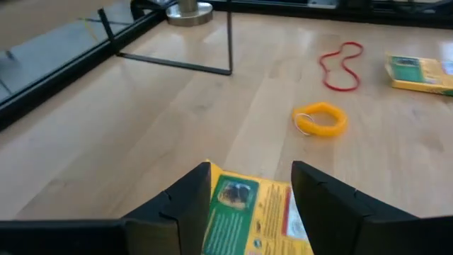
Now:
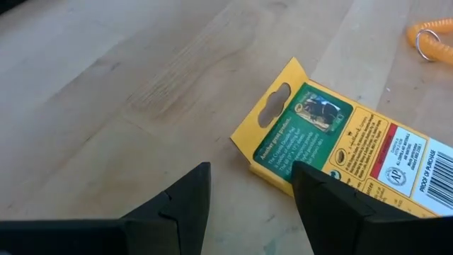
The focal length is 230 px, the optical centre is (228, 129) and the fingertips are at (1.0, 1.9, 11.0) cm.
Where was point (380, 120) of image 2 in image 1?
[279, 186]
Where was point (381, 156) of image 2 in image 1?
[285, 215]
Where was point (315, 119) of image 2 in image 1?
[234, 201]
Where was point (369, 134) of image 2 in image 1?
[274, 201]
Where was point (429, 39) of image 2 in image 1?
[305, 120]
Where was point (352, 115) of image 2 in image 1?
[259, 189]
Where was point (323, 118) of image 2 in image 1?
[239, 199]
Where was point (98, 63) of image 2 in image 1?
[51, 183]
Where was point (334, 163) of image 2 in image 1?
[254, 233]
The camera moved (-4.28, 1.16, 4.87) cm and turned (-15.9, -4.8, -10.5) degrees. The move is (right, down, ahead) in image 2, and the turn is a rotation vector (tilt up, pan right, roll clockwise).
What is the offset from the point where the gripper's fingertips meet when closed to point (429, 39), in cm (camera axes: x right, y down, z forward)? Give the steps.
Same point in image 1: (305, 120)
Lens distortion: small
With the camera's turn undone = (305, 120) rotated by (15.9, 4.8, 10.5) degrees = (337, 70)
Shift in x = 337 - 429 = -92 px
Pixels from centre = 337 - 228 = 109 px
Depth = (focal length * move right - pixels from centre * move ahead) / shift = (230 * (-4.28) - 109 * 4.87) / (-92) = (-984.4 - 530.83) / (-92) = -1515.23 / (-92) = 16.5 cm
Right of the camera ≈ 14.6 cm
Down from the camera ≈ -6.6 cm
From the fingertips = (right, down, depth) - fingertips = (14.6, -6.6, 16.5) - (1.0, 1.9, 11.0) = (13.6, -8.5, 5.5) cm
If I closed now, would that point be between the fingertips? no
